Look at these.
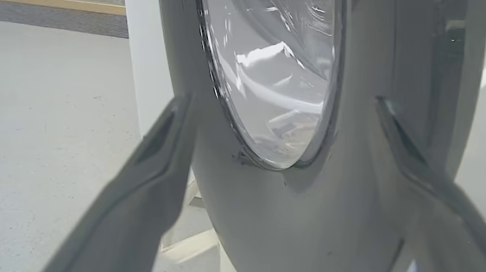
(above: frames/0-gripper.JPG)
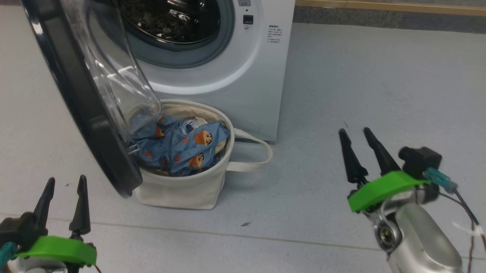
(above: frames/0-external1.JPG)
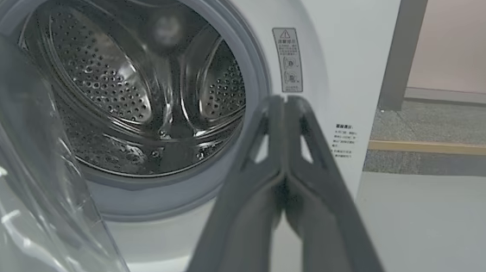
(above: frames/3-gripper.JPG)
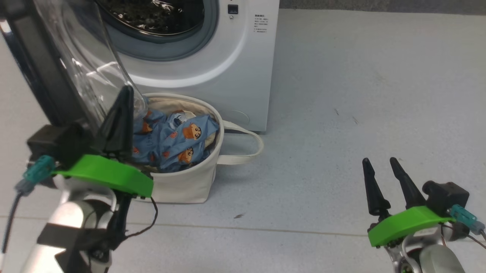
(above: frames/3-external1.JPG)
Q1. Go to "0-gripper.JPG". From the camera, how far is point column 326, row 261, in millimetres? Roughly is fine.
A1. 206 millimeters.

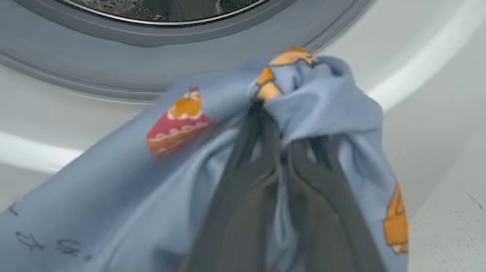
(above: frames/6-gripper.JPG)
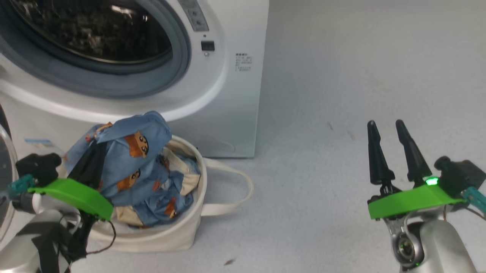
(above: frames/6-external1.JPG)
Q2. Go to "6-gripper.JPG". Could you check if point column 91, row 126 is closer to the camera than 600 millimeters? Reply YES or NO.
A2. YES.

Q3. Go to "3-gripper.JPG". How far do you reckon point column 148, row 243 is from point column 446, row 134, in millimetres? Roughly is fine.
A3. 1117 millimeters.

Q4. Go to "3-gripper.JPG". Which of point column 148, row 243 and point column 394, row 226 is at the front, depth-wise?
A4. Point column 148, row 243.

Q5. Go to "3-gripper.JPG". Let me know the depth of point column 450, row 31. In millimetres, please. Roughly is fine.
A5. 1491 millimeters.

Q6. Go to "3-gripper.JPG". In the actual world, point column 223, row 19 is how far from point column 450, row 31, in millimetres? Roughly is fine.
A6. 1334 millimeters.

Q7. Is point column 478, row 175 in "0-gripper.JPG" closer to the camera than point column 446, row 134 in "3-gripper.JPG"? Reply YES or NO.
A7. YES.

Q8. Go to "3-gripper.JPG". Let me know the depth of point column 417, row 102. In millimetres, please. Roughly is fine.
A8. 1578 millimeters.

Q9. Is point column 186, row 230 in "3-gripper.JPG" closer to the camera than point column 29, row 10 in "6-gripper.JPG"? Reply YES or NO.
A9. NO.

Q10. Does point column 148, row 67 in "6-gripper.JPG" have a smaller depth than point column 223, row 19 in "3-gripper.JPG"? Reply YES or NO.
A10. YES.

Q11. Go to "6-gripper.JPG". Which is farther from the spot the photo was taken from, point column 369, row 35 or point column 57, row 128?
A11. Point column 57, row 128.

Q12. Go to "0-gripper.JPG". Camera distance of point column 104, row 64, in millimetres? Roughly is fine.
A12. 1217 millimeters.

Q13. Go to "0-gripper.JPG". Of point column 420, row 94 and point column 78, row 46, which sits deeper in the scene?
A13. Point column 78, row 46.

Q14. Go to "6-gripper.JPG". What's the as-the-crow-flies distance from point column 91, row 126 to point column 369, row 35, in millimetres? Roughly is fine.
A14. 233 millimeters.

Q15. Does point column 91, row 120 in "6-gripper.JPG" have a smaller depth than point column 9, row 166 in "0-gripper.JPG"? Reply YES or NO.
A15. YES.

